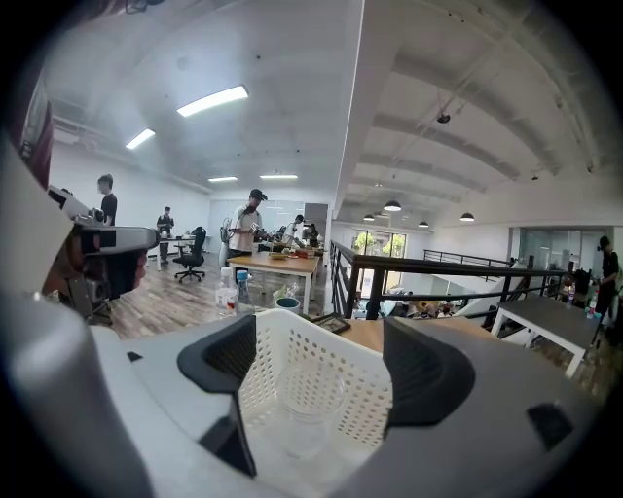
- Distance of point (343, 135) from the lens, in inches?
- 120.9 inches.
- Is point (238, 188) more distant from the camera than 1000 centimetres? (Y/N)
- N.
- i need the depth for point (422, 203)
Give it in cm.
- 560.4 centimetres.
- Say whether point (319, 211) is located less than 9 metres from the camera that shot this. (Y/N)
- Y.
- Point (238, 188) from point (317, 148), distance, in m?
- 3.666 metres.
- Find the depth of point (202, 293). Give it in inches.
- 88.1 inches.
